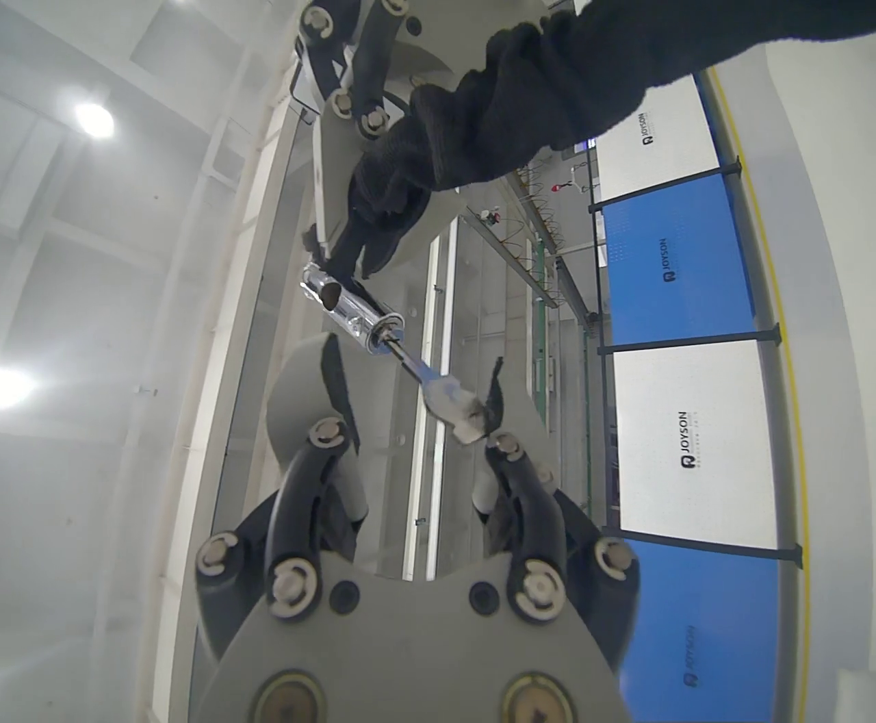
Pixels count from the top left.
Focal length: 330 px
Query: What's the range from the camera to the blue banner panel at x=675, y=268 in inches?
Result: Roughly 100.3 in.
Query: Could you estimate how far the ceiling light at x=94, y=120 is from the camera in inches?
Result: Roughly 107.0 in.
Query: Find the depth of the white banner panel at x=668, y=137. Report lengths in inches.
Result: Roughly 109.9 in.
